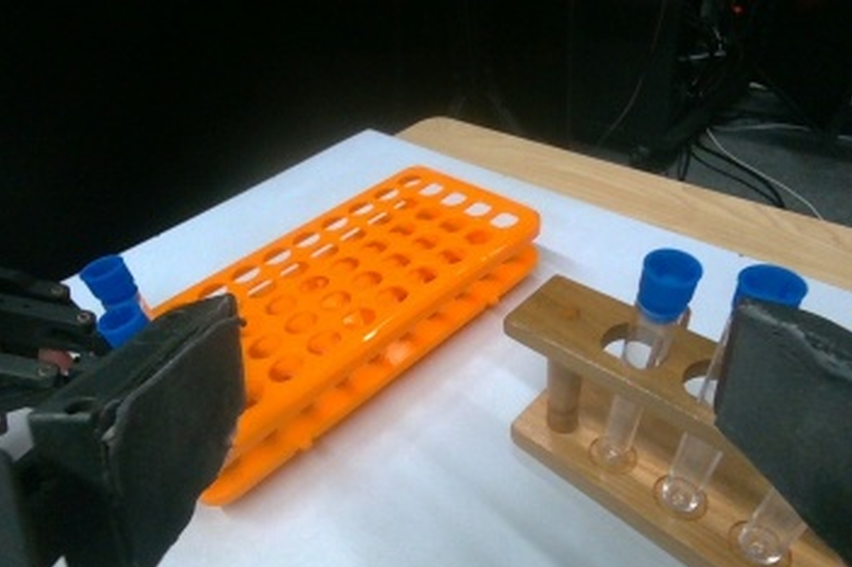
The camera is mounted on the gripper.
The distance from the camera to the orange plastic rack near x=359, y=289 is 29.1 centimetres.
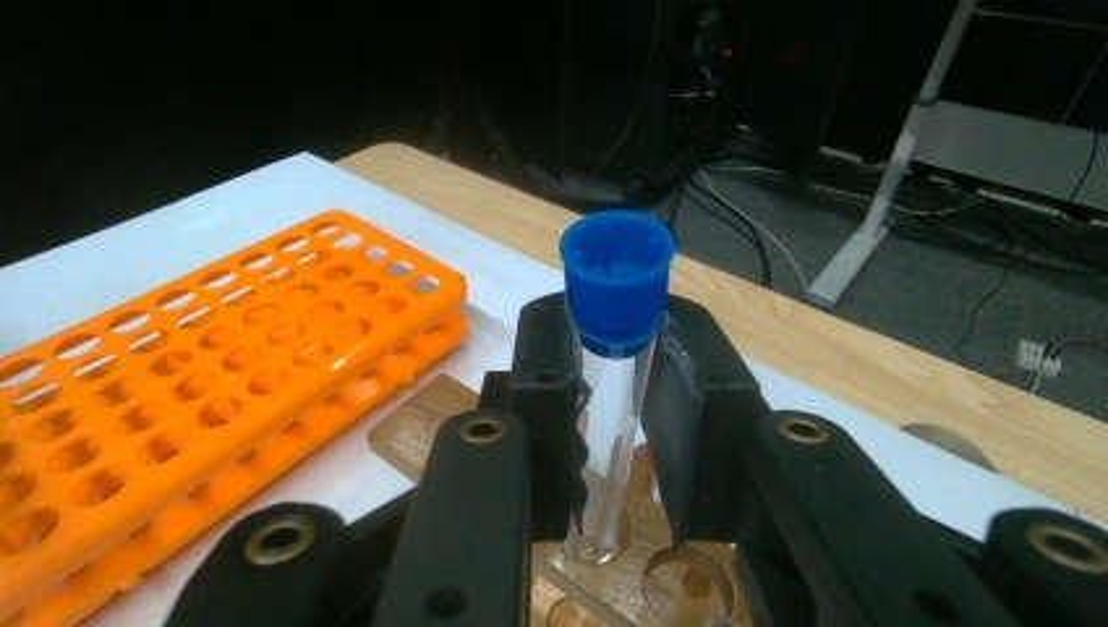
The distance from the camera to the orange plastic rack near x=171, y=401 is 23.8 centimetres.
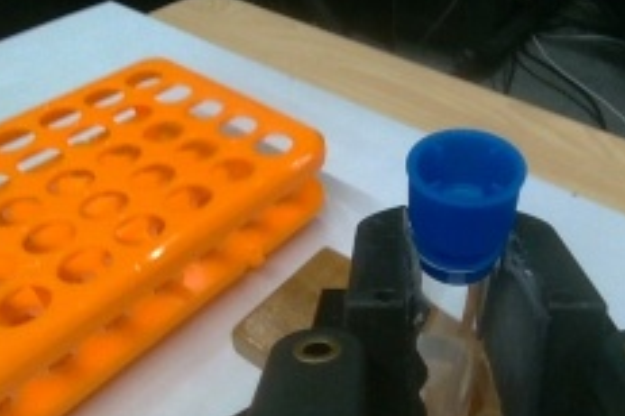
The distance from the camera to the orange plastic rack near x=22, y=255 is 20.1 centimetres.
